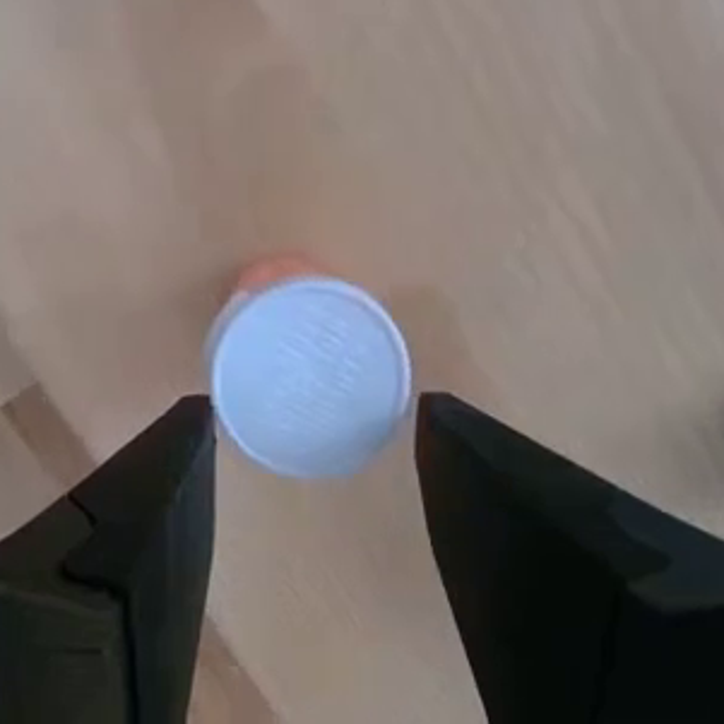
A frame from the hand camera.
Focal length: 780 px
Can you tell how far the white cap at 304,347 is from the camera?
I'd say 0.10m.

